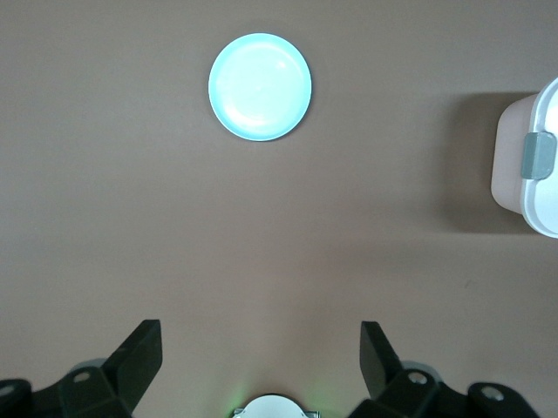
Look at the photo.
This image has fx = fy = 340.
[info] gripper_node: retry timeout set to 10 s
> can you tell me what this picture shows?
a robot gripper's dark fingers point at a plain greyish-beige surface with a round light blue object and a white container with a clip on it.
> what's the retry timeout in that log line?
the retry timeout is set to 10 s.
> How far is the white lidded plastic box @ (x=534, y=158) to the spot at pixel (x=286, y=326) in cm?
around 51.9 centimeters
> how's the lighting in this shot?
it's fairly soft and a bit dim, with a darker shadow on the left side of the container.
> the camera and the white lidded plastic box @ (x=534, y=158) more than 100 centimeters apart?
no
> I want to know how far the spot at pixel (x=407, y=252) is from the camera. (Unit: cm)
around 65.9 centimeters
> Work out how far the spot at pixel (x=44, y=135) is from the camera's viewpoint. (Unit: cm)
around 65.7 centimeters
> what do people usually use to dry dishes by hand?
a tea towel
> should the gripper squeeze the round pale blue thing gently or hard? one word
gently
